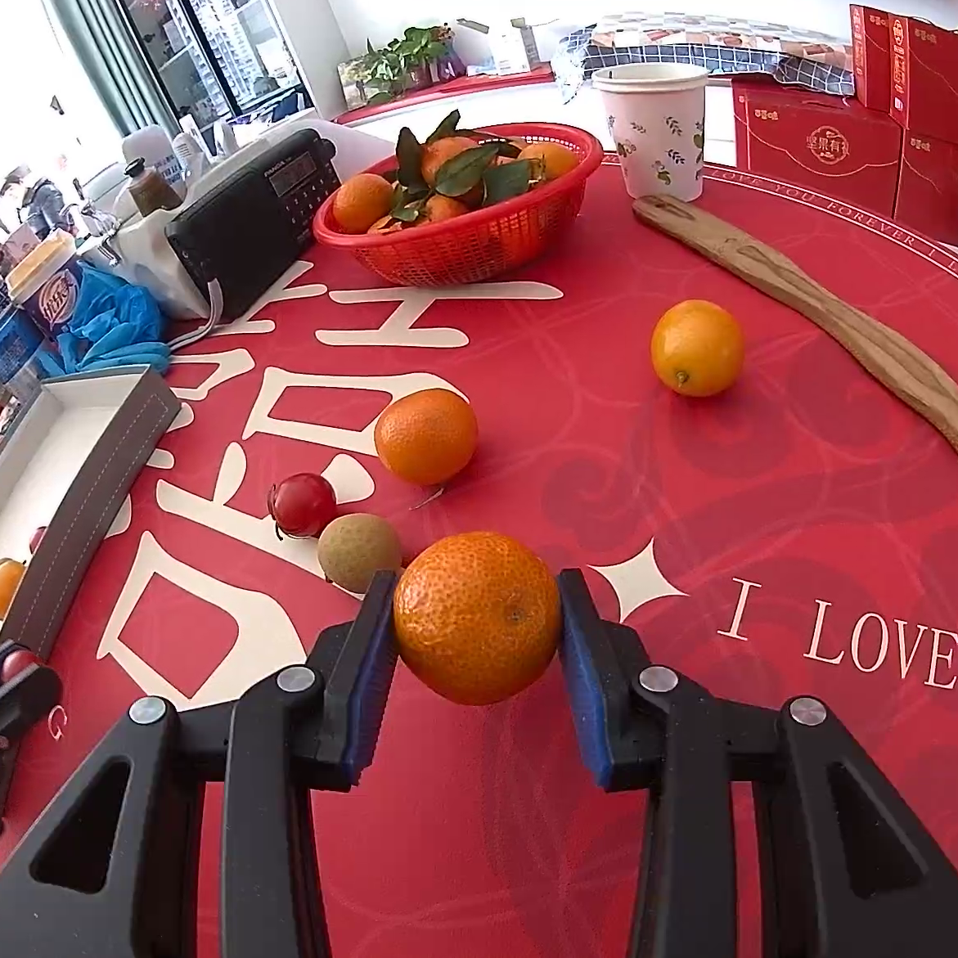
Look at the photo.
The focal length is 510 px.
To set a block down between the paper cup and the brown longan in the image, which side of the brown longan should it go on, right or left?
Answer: right
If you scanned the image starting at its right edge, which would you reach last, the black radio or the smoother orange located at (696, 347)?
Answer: the black radio
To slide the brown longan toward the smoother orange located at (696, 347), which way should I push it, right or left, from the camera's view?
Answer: right
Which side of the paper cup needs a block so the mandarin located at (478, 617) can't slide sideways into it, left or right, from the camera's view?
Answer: left
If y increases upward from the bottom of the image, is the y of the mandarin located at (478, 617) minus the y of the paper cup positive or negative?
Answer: negative
